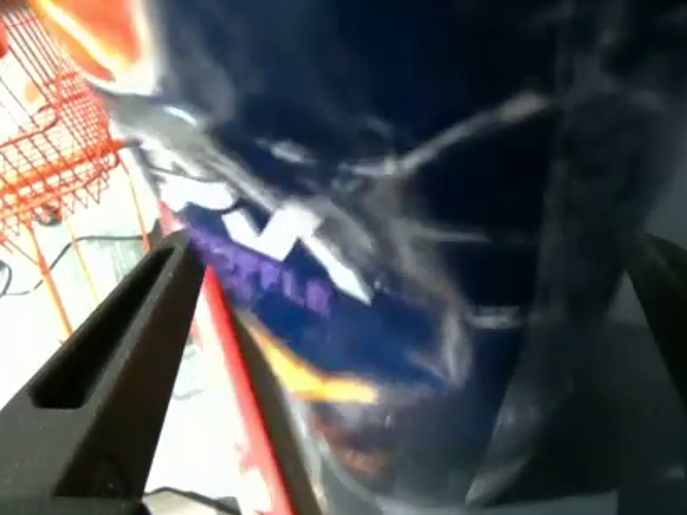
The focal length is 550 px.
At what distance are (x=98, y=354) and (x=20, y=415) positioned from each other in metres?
0.015

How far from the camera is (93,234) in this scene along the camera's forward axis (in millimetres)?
1457

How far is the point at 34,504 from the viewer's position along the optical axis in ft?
0.211

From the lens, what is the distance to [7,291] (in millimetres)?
1424

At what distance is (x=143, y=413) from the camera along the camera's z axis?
0.301ft

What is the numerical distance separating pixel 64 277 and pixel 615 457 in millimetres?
1455

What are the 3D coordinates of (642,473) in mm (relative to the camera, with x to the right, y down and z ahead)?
(90, 66, 158)

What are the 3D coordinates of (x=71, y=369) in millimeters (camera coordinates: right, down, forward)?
(-42, 17, 87)

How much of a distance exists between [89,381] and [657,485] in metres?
0.157

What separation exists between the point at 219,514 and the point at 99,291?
700 mm

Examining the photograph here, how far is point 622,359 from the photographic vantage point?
177mm

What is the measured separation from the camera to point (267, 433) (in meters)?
0.178

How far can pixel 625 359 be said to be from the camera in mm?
177

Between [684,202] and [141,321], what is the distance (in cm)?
20.6

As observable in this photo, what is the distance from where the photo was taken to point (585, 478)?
0.159 m

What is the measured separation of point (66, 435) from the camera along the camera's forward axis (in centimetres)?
7.4

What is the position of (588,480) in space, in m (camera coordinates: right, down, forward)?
(0.074, 0.067, 0.159)
